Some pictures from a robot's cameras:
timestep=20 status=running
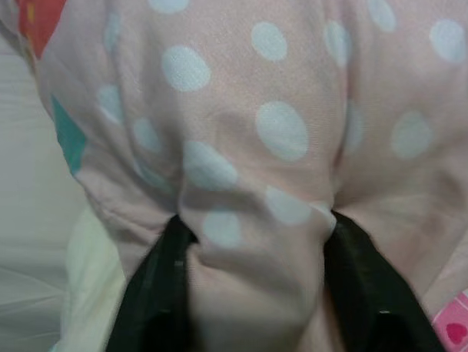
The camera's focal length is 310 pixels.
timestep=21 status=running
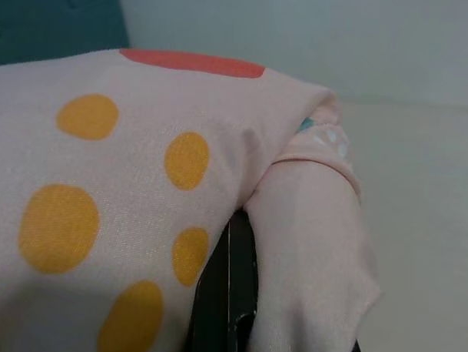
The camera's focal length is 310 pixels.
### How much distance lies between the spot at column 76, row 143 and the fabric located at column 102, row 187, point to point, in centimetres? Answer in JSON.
{"result_cm": 1.1}

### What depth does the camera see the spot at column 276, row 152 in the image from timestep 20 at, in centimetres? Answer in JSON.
{"result_cm": 7.3}

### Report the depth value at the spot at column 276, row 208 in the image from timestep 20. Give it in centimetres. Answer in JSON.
{"result_cm": 7.0}

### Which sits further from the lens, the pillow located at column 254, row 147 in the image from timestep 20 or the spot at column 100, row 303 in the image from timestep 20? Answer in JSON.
{"result": "spot at column 100, row 303 in the image from timestep 20"}

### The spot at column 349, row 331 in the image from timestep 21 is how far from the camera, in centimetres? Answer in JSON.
{"result_cm": 6.1}

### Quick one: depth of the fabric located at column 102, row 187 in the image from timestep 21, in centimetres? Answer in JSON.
{"result_cm": 6.0}

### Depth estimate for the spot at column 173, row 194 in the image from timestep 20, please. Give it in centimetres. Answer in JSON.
{"result_cm": 9.4}

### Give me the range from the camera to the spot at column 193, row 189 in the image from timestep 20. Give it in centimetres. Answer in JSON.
{"result_cm": 7.6}

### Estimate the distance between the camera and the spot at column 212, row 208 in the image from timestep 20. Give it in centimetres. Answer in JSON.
{"result_cm": 7.6}

